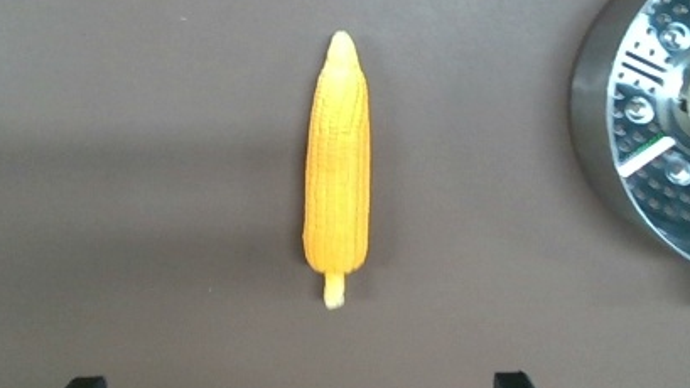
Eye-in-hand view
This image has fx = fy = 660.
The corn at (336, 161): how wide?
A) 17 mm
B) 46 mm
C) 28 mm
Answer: B)
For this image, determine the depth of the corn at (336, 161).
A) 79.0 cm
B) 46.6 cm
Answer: B)
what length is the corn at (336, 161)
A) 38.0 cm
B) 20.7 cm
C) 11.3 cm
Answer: B)
